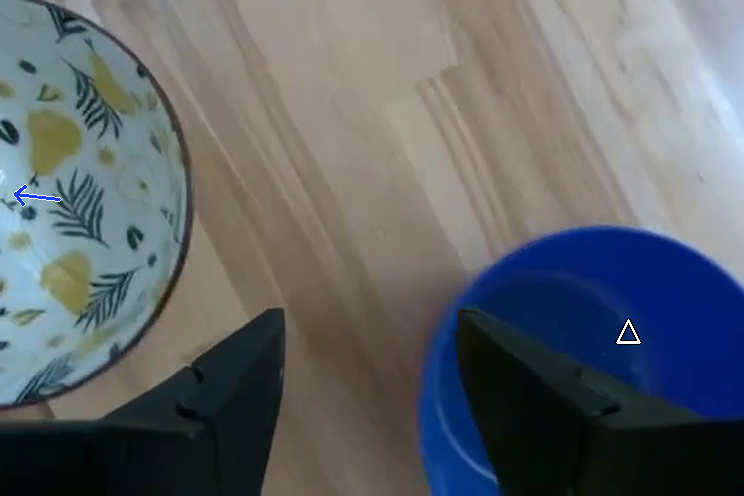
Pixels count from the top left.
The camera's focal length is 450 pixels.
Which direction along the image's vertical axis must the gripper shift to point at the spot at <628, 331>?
Down.
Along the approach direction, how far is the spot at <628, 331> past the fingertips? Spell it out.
Five centimetres.
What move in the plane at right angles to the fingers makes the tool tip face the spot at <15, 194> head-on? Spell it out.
Left: thirteen centimetres; up: two centimetres.
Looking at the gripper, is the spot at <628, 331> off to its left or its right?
Right.
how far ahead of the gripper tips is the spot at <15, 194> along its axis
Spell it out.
Six centimetres.
